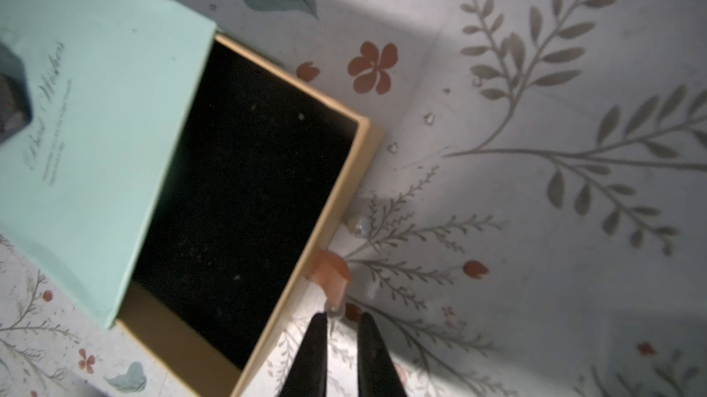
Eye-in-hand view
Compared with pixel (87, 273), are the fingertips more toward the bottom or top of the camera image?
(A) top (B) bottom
(B)
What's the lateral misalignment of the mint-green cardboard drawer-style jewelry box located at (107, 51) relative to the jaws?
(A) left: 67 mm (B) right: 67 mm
(A)
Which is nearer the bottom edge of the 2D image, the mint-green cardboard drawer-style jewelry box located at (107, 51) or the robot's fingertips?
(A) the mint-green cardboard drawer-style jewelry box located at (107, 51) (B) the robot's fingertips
(B)
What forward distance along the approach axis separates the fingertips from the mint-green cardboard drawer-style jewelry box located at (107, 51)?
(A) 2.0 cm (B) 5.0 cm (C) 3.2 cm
(A)
